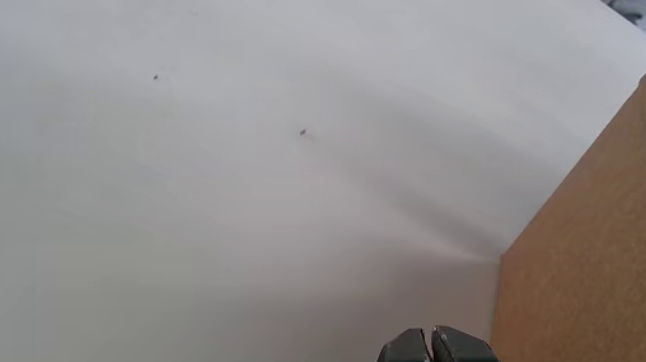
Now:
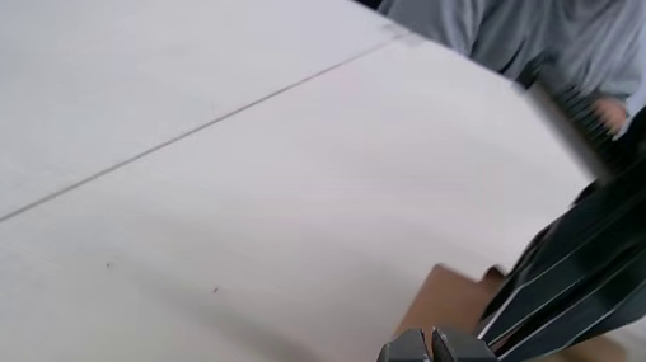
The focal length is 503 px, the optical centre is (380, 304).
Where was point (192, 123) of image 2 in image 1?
out of view
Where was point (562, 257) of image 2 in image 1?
moved
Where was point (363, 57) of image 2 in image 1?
out of view
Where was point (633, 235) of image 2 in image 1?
moved
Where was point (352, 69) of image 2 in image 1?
out of view
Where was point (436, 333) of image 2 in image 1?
on the gripper
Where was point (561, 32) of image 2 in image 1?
out of view
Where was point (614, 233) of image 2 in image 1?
moved
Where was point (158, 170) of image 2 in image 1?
out of view
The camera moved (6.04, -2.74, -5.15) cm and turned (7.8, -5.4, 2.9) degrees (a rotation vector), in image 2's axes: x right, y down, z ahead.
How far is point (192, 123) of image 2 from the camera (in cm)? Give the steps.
In image 1: out of view, so can't triangulate
Depth: about 26.4 cm
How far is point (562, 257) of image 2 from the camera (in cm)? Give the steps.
In image 1: it moved, so can't triangulate
Depth: about 11.2 cm
